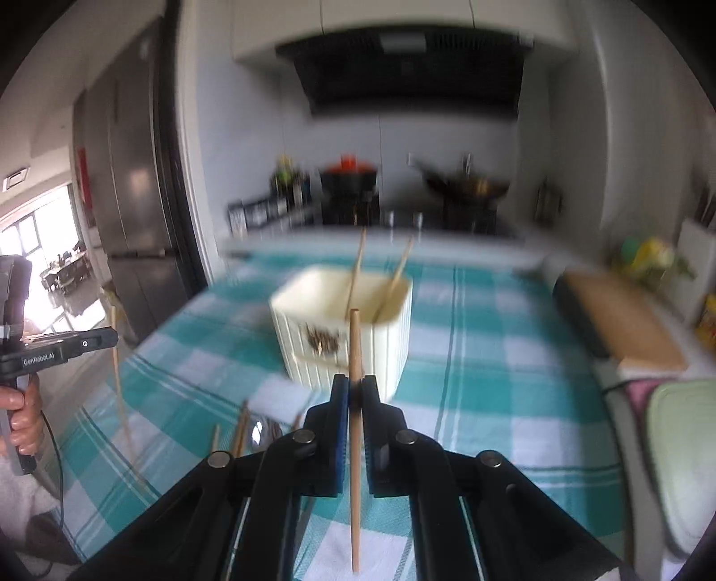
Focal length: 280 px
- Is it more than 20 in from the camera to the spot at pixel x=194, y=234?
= yes
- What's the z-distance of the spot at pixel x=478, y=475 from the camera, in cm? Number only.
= 6.0
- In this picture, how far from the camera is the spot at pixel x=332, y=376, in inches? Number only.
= 13.8
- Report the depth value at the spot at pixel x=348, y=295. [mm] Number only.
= 405
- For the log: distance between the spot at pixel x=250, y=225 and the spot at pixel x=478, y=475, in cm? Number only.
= 103.7
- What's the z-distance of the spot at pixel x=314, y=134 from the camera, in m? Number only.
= 1.121
